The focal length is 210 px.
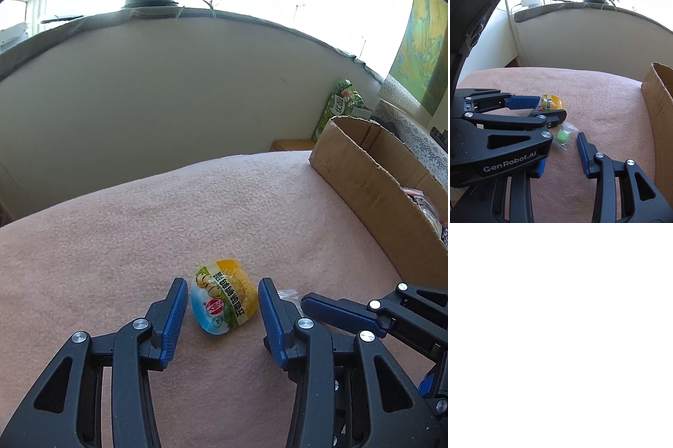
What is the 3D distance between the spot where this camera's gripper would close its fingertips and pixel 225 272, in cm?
2.0

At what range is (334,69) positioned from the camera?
54.8 centimetres

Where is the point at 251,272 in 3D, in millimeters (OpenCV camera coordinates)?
(18, 32, 137)

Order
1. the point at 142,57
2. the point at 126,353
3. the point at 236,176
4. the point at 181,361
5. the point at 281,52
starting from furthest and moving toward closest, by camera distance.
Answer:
the point at 281,52, the point at 142,57, the point at 236,176, the point at 181,361, the point at 126,353

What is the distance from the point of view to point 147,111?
455mm

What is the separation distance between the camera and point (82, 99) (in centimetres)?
34.0

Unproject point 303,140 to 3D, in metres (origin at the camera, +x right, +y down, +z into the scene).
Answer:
(0.336, -0.355, 0.806)

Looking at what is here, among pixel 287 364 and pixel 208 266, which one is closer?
pixel 287 364

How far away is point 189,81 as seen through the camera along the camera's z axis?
440mm

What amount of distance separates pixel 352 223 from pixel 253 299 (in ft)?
0.44

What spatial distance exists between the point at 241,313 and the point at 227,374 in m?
0.04

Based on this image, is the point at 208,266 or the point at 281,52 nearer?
the point at 208,266

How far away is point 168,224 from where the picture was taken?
5.90 inches

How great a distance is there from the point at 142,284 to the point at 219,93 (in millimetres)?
553

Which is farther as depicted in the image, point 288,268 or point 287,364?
point 288,268

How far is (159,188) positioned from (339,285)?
16.4 cm

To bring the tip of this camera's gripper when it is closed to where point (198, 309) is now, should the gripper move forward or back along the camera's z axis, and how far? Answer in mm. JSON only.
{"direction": "back", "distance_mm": 23}

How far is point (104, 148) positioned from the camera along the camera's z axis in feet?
1.54

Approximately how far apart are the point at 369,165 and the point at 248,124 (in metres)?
0.56

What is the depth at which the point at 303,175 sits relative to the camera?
0.21 meters

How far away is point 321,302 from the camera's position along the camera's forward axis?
112mm

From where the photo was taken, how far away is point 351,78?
23.69 inches

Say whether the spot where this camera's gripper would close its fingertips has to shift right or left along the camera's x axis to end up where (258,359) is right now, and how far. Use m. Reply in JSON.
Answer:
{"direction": "right", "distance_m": 0.021}

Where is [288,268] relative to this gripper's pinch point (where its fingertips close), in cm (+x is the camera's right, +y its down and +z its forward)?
(4.6, -0.7, 1.2)

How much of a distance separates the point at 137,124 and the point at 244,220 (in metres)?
0.46

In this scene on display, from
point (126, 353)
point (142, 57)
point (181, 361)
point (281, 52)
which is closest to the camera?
point (126, 353)

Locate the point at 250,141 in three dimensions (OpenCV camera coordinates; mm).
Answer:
(92, -289, 699)
